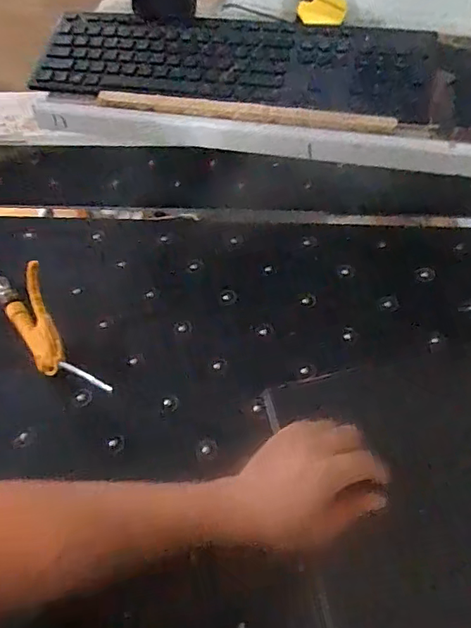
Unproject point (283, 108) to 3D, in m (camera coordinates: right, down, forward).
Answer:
(0.051, -0.218, 0.521)

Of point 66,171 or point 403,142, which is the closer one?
point 403,142

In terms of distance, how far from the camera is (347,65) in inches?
20.97

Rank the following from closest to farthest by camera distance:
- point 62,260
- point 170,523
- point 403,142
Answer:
point 170,523 < point 403,142 < point 62,260

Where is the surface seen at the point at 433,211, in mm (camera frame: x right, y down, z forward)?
(277, -144, 685)

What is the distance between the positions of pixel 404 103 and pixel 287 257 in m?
0.234

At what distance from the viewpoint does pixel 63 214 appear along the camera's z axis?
77.7cm

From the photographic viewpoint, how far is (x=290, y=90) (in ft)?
1.748

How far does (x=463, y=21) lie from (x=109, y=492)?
0.637 meters

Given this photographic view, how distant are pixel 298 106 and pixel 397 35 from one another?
145 millimetres

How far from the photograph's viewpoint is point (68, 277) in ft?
2.223

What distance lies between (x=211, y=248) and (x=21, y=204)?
0.354 m

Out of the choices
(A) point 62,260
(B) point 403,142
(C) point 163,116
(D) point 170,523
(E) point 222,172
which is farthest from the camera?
(E) point 222,172

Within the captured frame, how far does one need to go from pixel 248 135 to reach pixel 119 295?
268mm

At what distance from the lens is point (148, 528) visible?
405 mm

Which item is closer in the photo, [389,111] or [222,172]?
[389,111]

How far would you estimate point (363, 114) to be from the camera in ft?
1.644

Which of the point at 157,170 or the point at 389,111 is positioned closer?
the point at 389,111

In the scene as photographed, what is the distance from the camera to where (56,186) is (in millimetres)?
812

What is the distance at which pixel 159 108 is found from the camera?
55.5 centimetres

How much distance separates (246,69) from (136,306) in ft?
1.032

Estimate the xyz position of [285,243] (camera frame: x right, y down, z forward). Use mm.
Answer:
(69, -97, 676)

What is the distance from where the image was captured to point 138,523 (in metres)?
0.405
